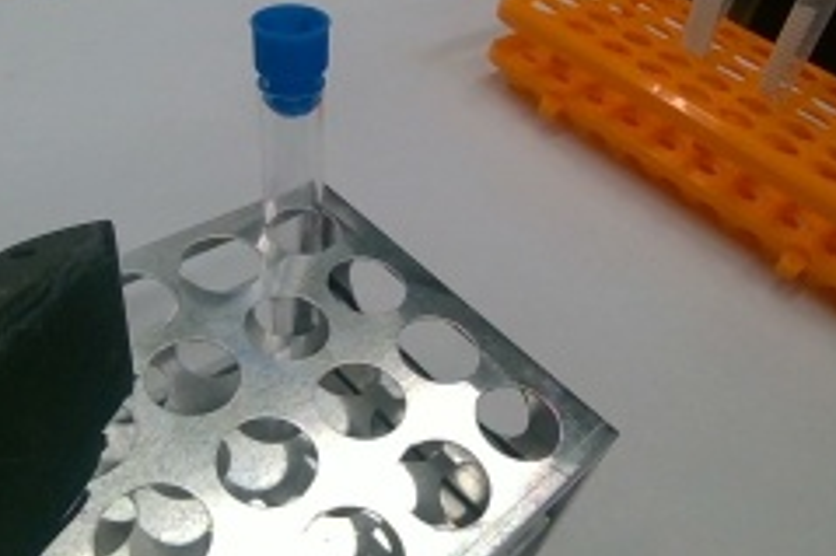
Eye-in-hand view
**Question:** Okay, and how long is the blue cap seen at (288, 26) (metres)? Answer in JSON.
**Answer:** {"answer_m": 0.023}

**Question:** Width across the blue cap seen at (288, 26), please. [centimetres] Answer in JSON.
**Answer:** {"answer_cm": 1.4}

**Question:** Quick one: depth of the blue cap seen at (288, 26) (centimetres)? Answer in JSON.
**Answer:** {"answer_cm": 15.7}

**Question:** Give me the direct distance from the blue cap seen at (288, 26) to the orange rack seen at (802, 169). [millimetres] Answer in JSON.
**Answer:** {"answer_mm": 251}

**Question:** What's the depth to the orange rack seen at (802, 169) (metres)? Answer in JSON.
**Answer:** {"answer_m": 0.321}

